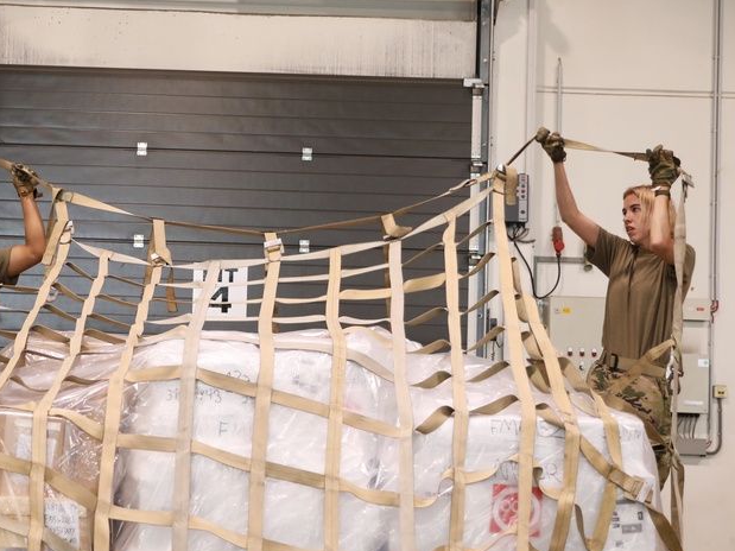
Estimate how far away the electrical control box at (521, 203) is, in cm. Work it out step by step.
Opposite edges: (519, 173), (517, 225)
True span ≈ 39.1 cm
Span in pixels = sqrt((519 - 517)^2 + (225 - 173)^2) = 52 px
Focal length ≈ 820 px
Depth = focal length * true span / span in pixels = 820 * 39.1 / 52 = 616.6 cm
